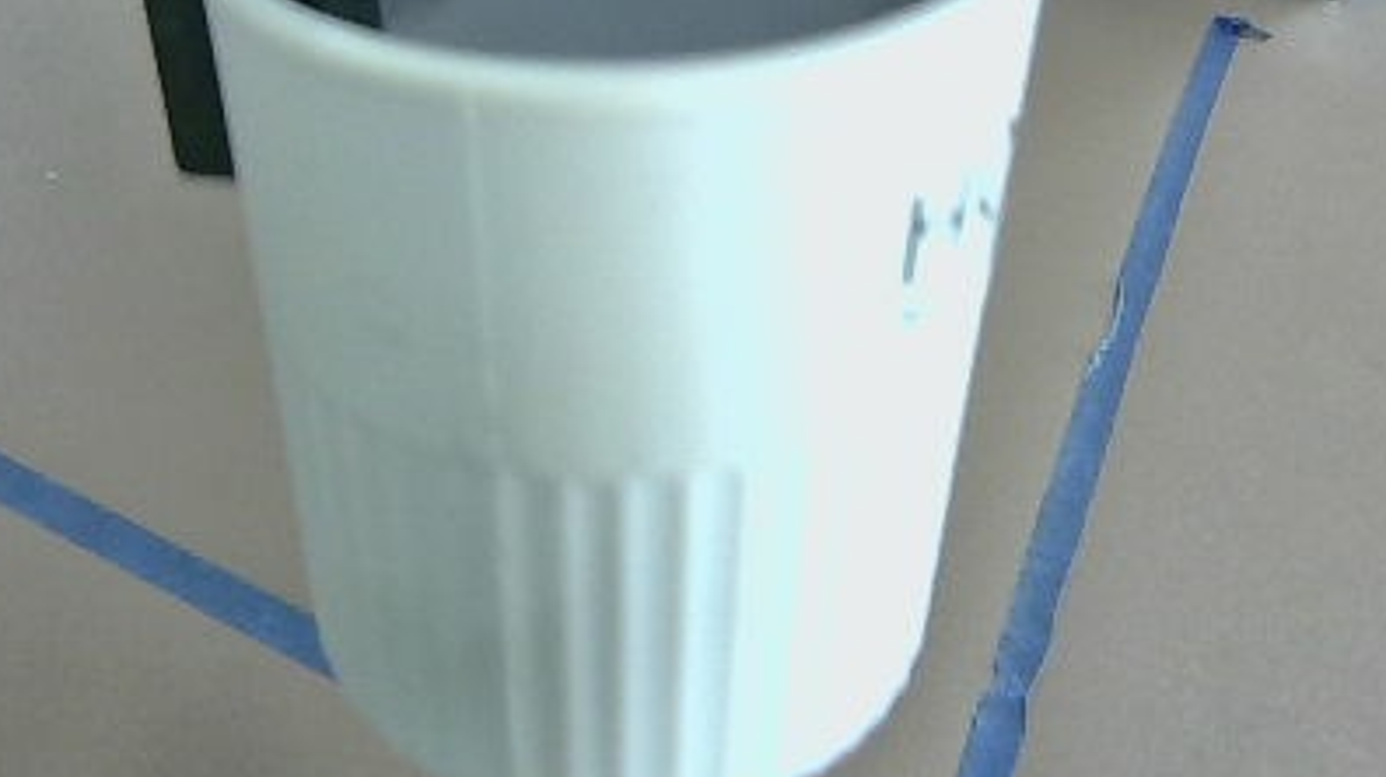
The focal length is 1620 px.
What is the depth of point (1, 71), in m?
0.433
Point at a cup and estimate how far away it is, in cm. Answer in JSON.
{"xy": [628, 229], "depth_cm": 13.4}
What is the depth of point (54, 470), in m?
0.335
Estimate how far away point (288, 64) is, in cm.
13.7
